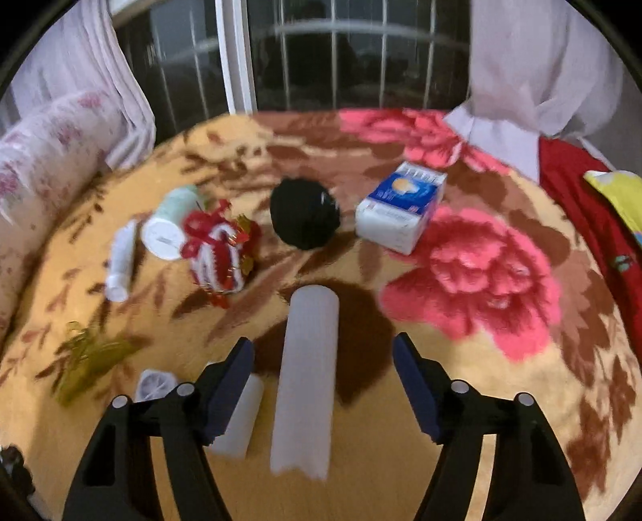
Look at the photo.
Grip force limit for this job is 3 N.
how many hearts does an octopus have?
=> three
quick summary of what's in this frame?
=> A black two-jaw gripper reaches over a floral blanket scattered with small items, including a blue and white box, a black ball and some white cylinders.
At what distance from the camera does the black ball at <305, 215> appear in centimetres?
=> 17.5 cm, roughly.
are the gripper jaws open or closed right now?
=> open
Could you estimate how far the frosted white tube at <309, 373> is from the camera in centimetres?
=> That's 12.2 cm.
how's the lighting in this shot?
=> The blanket is lit well enough to see the items, while it looks dark outside the window.
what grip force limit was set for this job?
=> 3 N
Camera-to-point at <401, 209> range in centimetres?
=> That's 18.3 cm.
